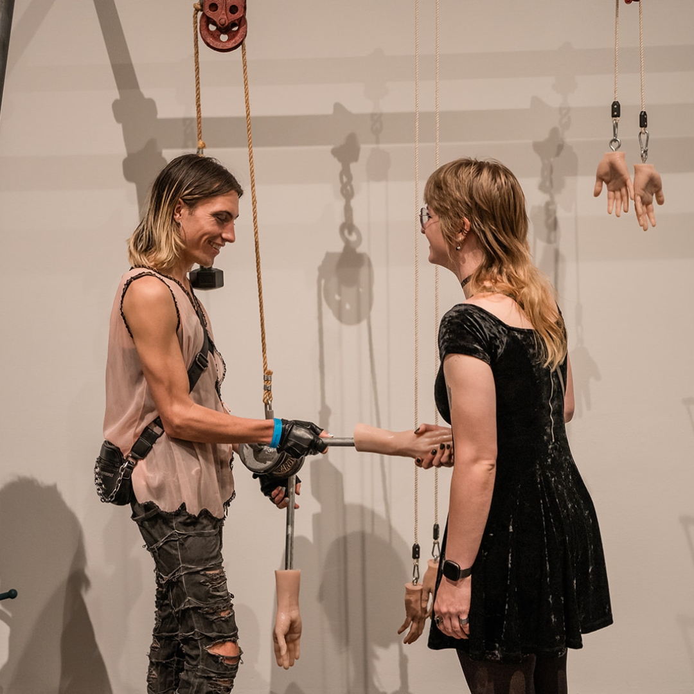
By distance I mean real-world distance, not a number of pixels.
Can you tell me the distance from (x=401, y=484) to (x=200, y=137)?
1.42m

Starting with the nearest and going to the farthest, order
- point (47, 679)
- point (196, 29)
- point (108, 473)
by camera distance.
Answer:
1. point (108, 473)
2. point (196, 29)
3. point (47, 679)

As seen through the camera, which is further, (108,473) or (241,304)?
(241,304)

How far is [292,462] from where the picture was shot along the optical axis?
219 centimetres

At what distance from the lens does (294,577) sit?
2.21 m

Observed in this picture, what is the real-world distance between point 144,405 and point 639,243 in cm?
187

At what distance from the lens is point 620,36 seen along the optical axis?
9.44 ft

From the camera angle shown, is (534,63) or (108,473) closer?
(108,473)

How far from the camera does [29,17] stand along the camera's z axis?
9.78 ft

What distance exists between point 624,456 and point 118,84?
2303 mm

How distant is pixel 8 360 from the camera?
9.89ft

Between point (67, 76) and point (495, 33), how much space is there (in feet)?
5.13

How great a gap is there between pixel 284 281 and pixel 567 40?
1331 mm

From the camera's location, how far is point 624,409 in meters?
2.94

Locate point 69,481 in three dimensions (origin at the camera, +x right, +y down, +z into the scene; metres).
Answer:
(-1.04, 0.51, 3.04)

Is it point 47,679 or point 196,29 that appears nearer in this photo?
point 196,29

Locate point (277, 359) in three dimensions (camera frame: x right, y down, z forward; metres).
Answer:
(-0.26, 0.05, 2.98)

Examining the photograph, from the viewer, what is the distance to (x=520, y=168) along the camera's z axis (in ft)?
9.52

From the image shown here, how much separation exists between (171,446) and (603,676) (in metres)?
1.95

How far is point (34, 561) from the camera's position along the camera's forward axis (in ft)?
10.0

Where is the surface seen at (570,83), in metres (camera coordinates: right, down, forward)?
(0.80, -0.94, 2.89)

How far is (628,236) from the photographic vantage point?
2910 millimetres

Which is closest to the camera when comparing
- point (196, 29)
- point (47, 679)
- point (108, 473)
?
point (108, 473)
